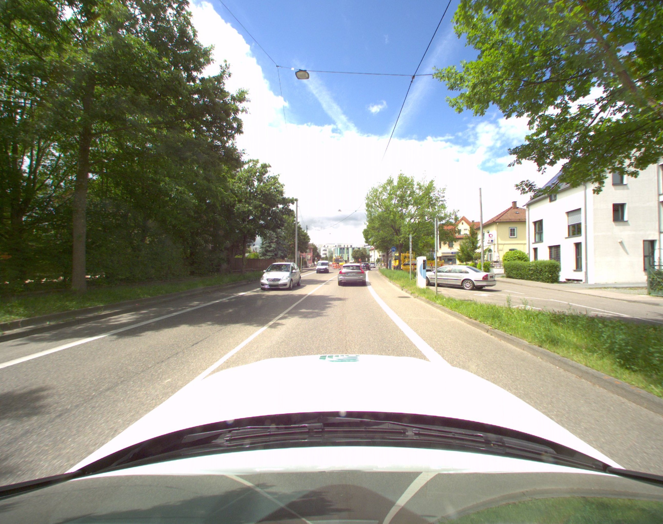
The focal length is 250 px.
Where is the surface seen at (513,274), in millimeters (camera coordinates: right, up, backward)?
(17673, -1392, -24689)

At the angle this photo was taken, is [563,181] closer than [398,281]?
Yes

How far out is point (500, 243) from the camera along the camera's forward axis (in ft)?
114

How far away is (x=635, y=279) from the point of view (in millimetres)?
18554

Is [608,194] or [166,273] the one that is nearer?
[166,273]

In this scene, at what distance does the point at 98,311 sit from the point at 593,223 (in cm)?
2970

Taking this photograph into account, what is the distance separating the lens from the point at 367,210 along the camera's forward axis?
1132 inches

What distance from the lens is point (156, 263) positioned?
50.6ft

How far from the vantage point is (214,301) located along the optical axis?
401 inches

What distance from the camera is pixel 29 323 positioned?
5.75m

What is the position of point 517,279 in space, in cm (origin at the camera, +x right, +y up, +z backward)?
(1680, -174, -2303)

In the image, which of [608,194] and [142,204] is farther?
[608,194]

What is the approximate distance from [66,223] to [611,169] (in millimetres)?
19227

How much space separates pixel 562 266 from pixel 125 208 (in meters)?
29.9

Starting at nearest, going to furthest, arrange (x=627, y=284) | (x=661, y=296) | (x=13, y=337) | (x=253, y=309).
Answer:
1. (x=13, y=337)
2. (x=253, y=309)
3. (x=661, y=296)
4. (x=627, y=284)

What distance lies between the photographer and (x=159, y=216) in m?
14.2

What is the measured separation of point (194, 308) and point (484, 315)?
9.01 meters

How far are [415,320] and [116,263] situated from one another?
1578 centimetres

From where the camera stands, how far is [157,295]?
9.83 meters

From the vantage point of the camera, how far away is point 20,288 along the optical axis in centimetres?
958

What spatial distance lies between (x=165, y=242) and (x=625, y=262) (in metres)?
32.9

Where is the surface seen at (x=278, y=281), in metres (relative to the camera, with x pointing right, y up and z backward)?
(-3.37, -1.19, -14.43)

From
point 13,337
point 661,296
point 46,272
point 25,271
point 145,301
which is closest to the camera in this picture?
point 13,337
